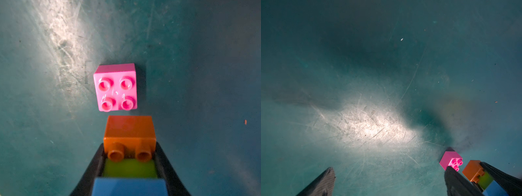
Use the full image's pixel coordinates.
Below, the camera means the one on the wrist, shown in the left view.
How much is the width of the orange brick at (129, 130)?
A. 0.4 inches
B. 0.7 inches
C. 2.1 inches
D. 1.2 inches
D.
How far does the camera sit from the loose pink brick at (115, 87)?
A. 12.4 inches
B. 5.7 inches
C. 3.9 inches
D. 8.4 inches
C.
